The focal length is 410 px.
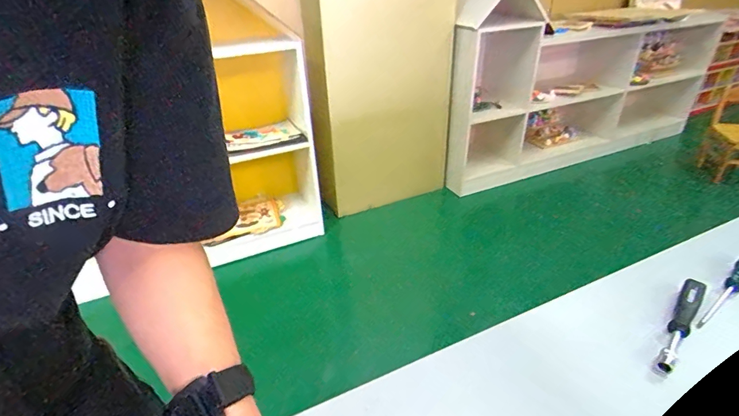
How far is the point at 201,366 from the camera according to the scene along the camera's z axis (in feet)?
0.955

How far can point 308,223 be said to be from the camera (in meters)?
2.085

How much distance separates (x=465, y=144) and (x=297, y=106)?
40.71 inches

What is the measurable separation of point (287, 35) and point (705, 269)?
1.606 metres

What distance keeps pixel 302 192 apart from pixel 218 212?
5.779ft

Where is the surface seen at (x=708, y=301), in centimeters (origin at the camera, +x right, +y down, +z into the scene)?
(43.5, 11.9, 52.7)

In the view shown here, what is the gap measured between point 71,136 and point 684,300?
0.630 m

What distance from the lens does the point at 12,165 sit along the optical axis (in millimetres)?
192

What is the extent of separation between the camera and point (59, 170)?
0.211 meters

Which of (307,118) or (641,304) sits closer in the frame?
(641,304)

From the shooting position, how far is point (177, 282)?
30.4 centimetres

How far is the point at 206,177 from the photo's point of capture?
1.080ft

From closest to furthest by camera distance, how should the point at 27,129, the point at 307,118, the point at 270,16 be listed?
1. the point at 27,129
2. the point at 270,16
3. the point at 307,118

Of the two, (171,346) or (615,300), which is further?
(615,300)

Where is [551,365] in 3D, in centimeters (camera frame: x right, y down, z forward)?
(21.6, 18.7, 48.9)

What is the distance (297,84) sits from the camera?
6.213 ft

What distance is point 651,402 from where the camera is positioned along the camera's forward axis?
44.2 centimetres

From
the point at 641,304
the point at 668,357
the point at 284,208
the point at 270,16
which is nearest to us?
the point at 668,357

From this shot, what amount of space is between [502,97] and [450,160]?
1.547ft

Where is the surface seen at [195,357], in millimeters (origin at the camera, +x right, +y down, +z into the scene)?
(-124, 106, 293)

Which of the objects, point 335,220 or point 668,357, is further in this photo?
point 335,220

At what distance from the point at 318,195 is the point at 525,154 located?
1.379 metres

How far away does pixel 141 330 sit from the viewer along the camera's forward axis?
309 mm
